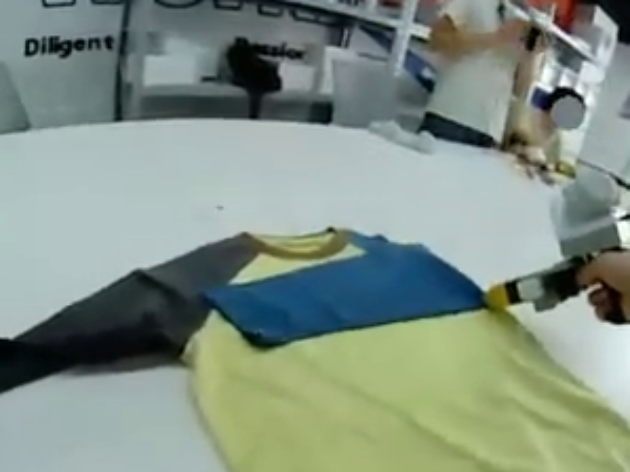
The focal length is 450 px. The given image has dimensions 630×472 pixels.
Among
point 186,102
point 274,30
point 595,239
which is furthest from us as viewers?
point 274,30

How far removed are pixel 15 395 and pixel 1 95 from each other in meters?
1.832

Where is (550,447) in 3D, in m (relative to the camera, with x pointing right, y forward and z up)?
(0.192, 0.291, -0.157)

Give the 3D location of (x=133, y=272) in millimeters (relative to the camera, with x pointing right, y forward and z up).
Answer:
(-169, 394, -29)

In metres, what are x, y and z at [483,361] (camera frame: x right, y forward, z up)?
(0.157, 0.382, -0.110)

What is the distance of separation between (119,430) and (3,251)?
297mm

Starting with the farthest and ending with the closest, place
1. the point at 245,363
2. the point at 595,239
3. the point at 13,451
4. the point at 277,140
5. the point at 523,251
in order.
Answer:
the point at 277,140 → the point at 523,251 → the point at 595,239 → the point at 245,363 → the point at 13,451

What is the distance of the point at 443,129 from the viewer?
1688 mm

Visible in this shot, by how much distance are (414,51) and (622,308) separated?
11.510 ft

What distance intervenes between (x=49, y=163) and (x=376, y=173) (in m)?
0.618

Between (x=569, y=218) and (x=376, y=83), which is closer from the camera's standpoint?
(x=569, y=218)

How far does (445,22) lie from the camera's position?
1.604m

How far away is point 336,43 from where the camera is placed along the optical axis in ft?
10.039

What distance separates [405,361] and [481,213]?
1.797 ft

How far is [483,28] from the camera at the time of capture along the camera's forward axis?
1556 millimetres

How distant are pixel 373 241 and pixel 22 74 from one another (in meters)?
2.435

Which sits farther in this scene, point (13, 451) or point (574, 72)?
point (574, 72)

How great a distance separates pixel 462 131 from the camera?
5.485ft

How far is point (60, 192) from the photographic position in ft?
1.864

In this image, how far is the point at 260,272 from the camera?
0.443m

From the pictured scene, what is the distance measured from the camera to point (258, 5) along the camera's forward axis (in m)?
2.639

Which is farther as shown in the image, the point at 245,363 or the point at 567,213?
the point at 567,213

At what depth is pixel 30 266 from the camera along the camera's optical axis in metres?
0.387
